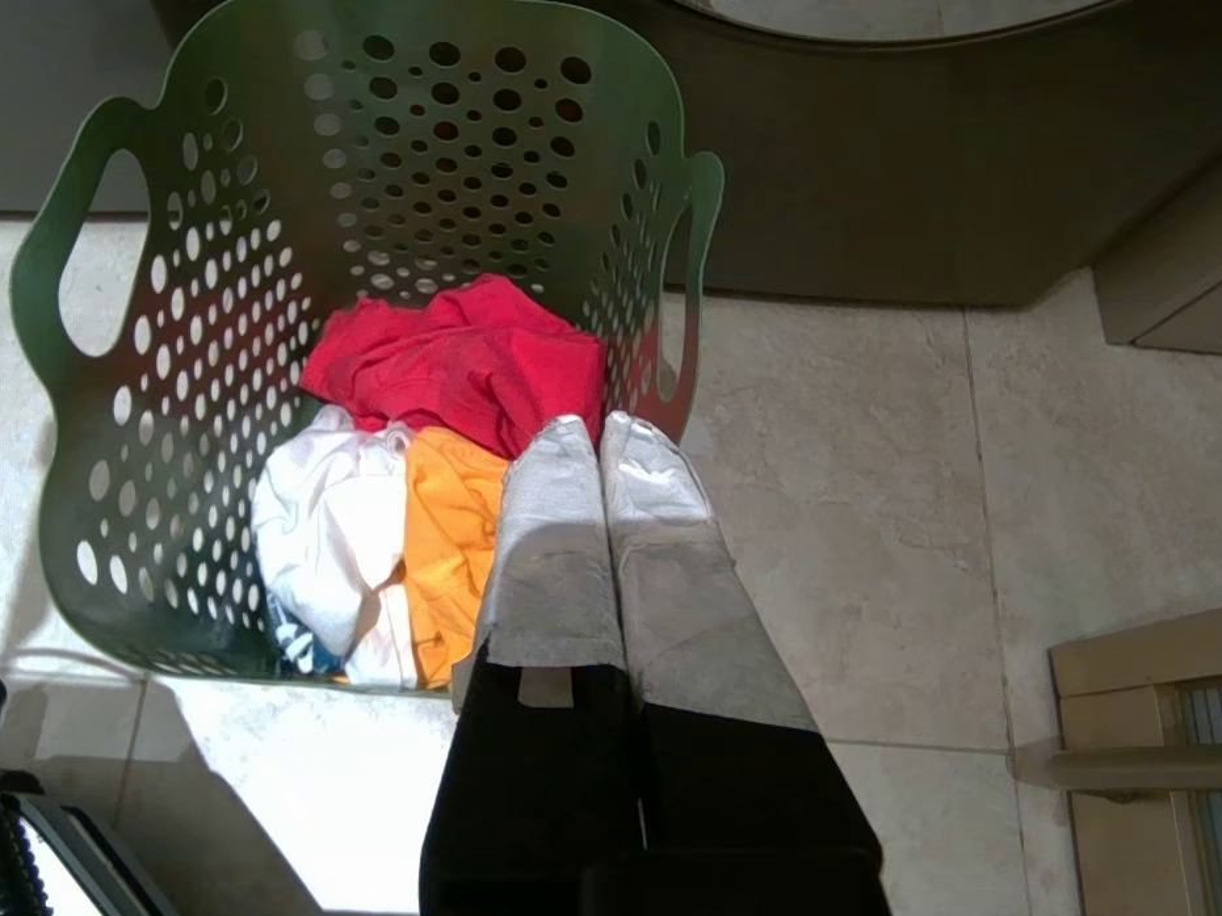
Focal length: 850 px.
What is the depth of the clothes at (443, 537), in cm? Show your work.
Real size ≈ 17.0 cm
Edges: (419, 686), (461, 436)
Size in pixels = √((461 - 419)² + (686 - 436)²) = 254 px
Depth = focal length · real size / size in pixels = 850 · 17.0 / 254 = 56.9 cm
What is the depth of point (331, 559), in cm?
54.0
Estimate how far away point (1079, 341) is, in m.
0.756
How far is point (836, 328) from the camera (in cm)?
75.1
